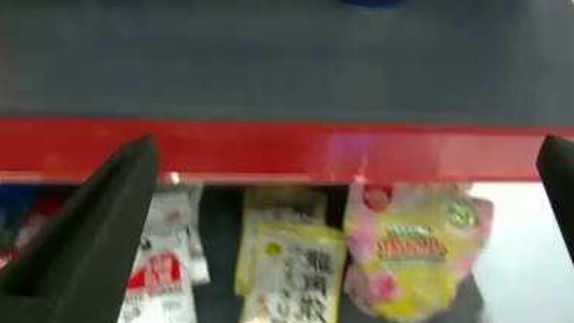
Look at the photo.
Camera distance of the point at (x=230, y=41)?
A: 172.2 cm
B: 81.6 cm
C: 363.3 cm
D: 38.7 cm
D: 38.7 cm

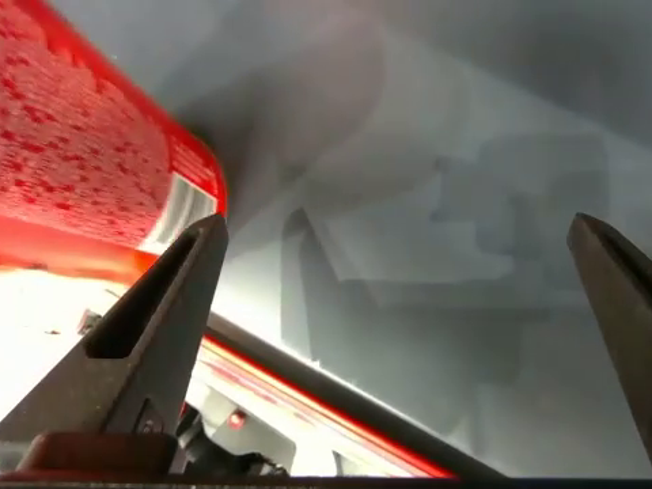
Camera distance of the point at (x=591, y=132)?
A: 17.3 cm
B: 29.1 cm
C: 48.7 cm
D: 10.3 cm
A: 17.3 cm

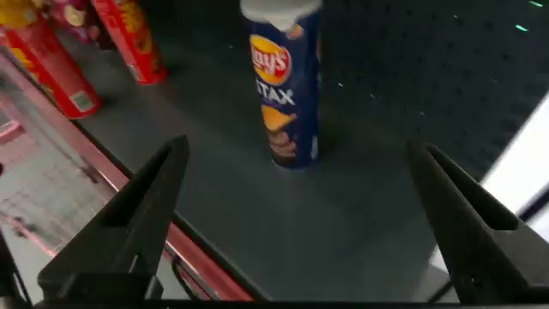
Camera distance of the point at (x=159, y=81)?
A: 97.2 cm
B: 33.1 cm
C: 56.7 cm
C: 56.7 cm

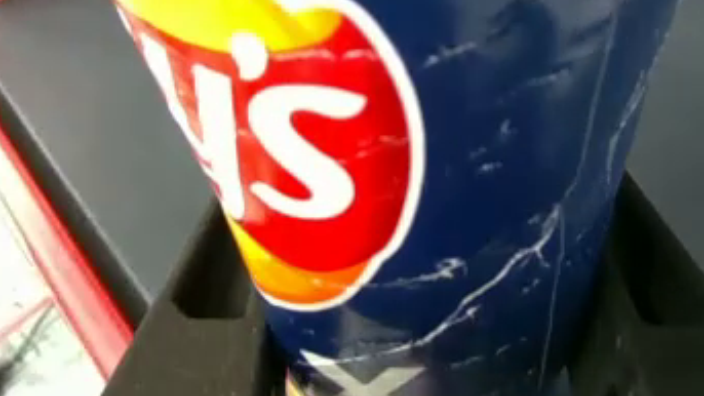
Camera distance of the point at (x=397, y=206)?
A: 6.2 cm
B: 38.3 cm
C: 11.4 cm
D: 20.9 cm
A: 6.2 cm

